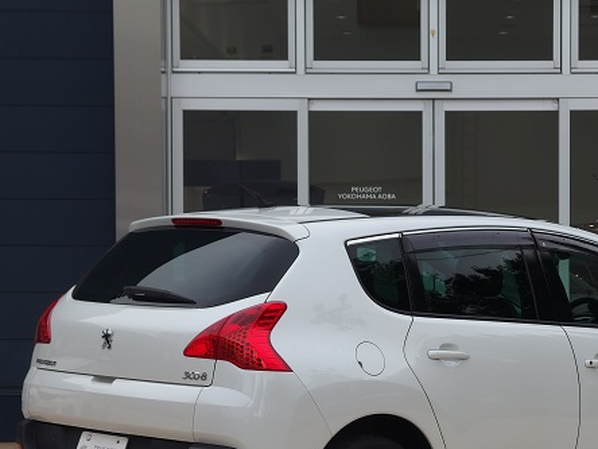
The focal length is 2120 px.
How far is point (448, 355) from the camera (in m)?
8.783
